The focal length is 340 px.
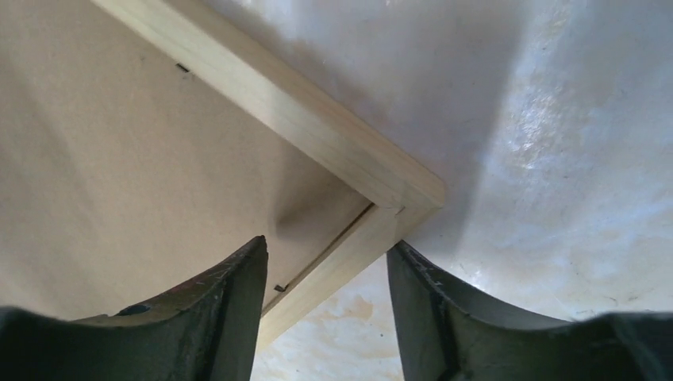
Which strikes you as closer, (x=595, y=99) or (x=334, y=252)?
(x=595, y=99)

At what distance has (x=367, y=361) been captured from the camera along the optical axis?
21.7cm

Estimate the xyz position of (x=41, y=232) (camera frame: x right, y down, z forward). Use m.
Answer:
(-0.196, 0.027, 0.224)

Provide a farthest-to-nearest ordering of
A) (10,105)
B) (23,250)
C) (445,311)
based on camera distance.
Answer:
(23,250) > (10,105) > (445,311)

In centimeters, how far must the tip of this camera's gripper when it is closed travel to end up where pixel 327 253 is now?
0.7

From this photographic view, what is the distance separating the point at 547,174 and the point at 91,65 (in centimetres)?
17.2

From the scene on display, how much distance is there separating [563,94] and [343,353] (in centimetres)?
18.9

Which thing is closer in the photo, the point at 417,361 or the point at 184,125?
the point at 417,361

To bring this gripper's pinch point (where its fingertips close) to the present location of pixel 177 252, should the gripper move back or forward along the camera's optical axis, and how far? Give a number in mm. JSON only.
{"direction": "forward", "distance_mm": 42}

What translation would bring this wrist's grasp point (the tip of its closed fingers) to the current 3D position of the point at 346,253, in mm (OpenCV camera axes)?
(8, 5, -3)

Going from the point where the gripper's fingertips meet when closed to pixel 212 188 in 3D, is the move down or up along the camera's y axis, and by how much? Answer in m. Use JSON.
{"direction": "up", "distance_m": 0.022}

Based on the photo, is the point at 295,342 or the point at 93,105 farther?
the point at 295,342

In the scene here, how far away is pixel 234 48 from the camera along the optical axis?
107mm

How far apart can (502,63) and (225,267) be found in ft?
0.329

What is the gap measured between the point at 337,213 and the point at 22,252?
0.261 metres

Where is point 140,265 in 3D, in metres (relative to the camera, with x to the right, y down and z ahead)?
(-0.122, 0.045, 0.212)

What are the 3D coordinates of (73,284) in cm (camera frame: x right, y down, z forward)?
(-20.2, 7.0, 26.0)

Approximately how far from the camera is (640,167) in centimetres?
10.4

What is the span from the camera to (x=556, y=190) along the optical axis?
0.115 m

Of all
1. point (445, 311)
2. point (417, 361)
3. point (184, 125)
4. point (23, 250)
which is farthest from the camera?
point (23, 250)

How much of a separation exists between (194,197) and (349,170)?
82 millimetres

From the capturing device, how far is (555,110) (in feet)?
0.331

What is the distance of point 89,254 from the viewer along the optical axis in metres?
0.224

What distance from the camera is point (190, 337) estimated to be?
66mm

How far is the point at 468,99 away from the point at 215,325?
0.096 metres

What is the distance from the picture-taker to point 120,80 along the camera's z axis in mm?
132

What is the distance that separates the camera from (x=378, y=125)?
120mm
